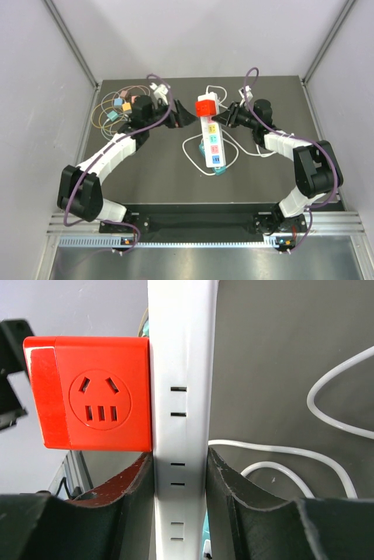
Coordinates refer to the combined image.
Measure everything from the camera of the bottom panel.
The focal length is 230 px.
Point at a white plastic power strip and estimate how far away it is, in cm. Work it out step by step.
Pixel: (180, 361)
Opposite edges: (152, 420), (209, 420)
Apparent size = 209 - 152 = 57 px
True size ≈ 2.8 cm
Depth = focal length × true size / apparent size = 230 × 2.8 / 57 = 11.3 cm
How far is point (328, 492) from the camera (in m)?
0.223
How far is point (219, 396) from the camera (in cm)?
37.0
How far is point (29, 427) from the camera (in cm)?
71.7
